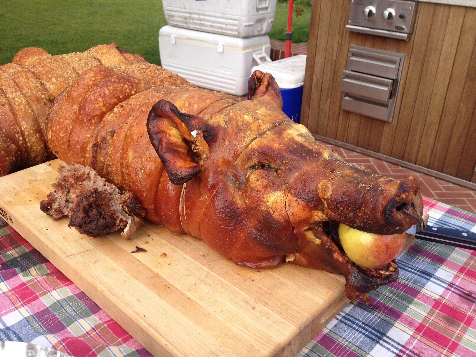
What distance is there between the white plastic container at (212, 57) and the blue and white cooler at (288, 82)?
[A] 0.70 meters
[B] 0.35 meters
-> [A]
